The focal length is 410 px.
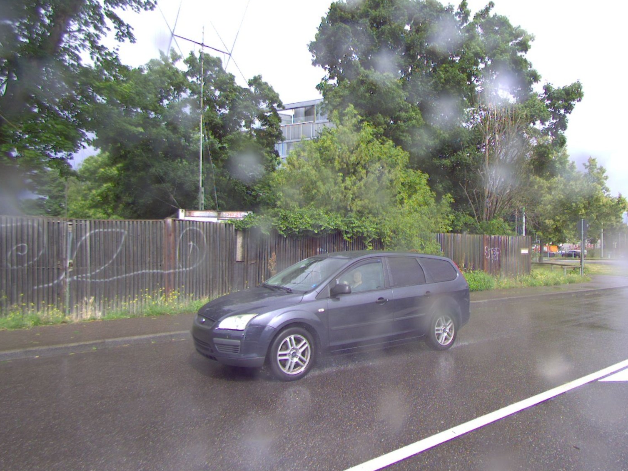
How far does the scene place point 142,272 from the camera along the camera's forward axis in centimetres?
940

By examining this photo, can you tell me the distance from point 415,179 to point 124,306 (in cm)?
1128

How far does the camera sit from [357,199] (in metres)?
14.5

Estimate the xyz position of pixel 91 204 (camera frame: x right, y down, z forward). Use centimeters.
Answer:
(-2366, -322, 4564)

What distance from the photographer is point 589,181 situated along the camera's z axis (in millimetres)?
30653

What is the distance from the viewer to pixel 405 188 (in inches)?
643

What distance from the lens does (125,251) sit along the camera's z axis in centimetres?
925

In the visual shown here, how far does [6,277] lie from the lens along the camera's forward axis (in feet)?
26.7

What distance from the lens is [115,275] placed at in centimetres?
910

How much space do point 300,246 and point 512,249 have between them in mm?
10446

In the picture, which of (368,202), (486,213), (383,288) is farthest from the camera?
(486,213)

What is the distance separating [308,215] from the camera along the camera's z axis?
37.8 ft

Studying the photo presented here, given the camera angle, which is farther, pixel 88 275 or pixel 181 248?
pixel 181 248

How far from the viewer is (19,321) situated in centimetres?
790

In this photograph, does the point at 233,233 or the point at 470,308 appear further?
the point at 233,233

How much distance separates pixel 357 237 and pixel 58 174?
14553mm

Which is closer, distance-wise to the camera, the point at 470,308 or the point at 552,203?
the point at 470,308

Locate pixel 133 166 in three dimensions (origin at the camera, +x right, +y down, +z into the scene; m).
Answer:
(-11.69, -4.30, 27.73)

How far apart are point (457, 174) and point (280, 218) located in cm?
1363

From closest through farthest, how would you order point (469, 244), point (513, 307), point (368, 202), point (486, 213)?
point (368, 202) → point (469, 244) → point (513, 307) → point (486, 213)

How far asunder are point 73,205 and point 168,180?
21541 millimetres

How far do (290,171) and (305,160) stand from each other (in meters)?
3.84

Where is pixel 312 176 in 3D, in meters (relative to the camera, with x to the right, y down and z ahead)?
(-0.01, -2.01, 14.60)
